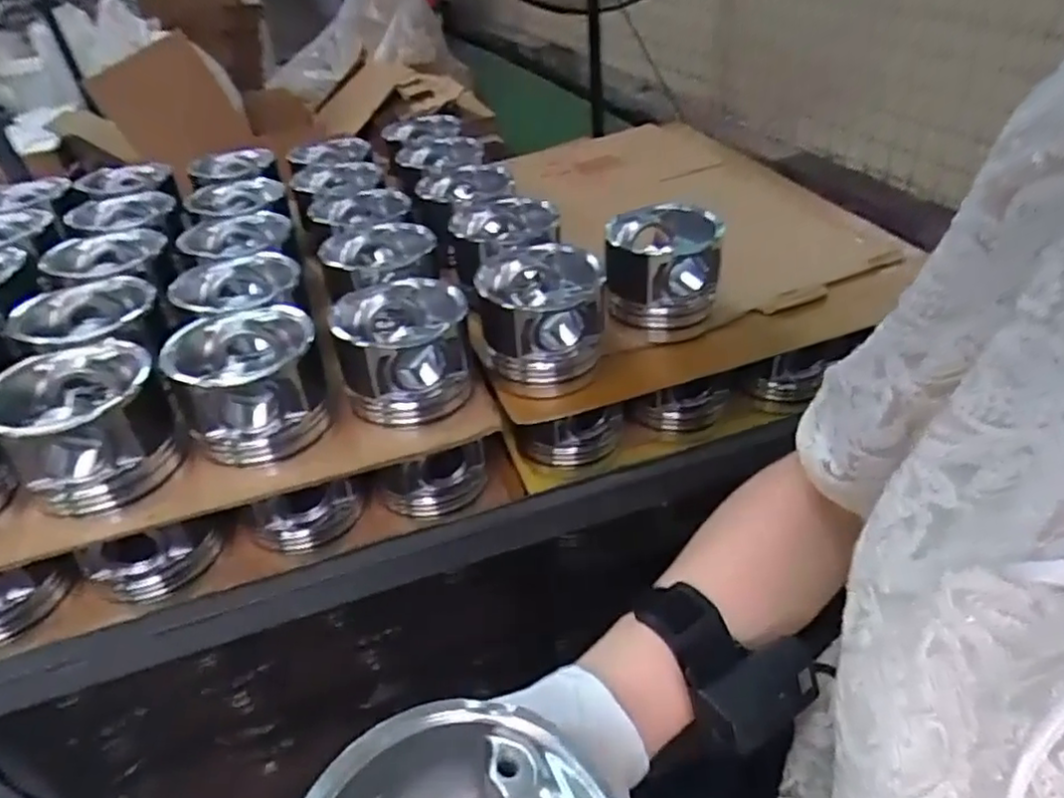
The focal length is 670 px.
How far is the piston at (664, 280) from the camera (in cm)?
66.9
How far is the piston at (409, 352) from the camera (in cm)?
58.9
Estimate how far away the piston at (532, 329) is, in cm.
63.4
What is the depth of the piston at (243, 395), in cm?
56.4
